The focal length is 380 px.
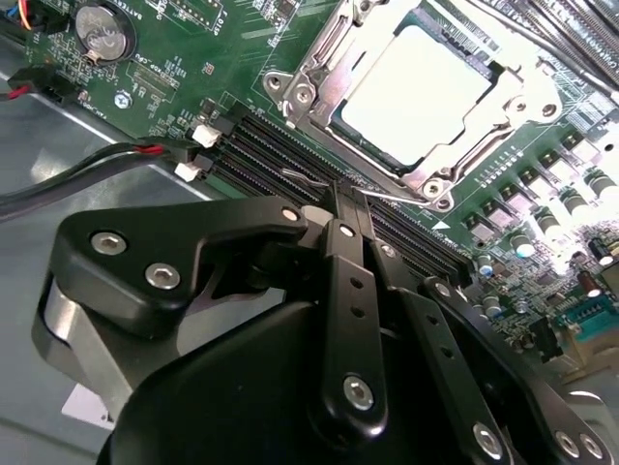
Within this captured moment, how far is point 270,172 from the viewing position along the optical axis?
6.99 inches

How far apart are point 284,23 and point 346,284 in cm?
10.5

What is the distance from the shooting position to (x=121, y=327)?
7.0 cm

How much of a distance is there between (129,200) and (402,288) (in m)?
0.119

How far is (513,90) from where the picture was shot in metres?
0.139

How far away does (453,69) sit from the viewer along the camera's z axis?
13.7 centimetres

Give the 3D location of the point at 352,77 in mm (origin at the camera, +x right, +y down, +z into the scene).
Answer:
(16, -58, 143)

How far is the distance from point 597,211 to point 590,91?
0.191 ft

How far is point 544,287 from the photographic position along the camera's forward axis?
0.201 metres

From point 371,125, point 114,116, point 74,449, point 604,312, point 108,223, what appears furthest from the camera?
point 604,312

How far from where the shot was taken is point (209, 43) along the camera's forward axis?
150 mm

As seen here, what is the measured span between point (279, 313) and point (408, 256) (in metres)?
0.126

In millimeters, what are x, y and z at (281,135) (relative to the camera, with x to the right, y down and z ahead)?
(-12, -42, 168)

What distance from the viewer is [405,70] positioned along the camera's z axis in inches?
5.47

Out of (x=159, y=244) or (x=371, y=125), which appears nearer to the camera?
(x=159, y=244)

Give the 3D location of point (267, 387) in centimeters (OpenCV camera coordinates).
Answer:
(-0.7, 2.7, 6.5)

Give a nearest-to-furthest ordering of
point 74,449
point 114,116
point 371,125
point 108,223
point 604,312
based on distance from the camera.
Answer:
point 108,223, point 74,449, point 371,125, point 114,116, point 604,312

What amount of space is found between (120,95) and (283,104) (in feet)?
0.244

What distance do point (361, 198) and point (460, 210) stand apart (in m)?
0.056

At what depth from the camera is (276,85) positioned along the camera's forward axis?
15.7 cm

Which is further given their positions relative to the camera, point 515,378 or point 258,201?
point 258,201

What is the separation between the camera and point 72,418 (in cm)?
10.1

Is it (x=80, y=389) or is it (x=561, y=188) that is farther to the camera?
(x=561, y=188)
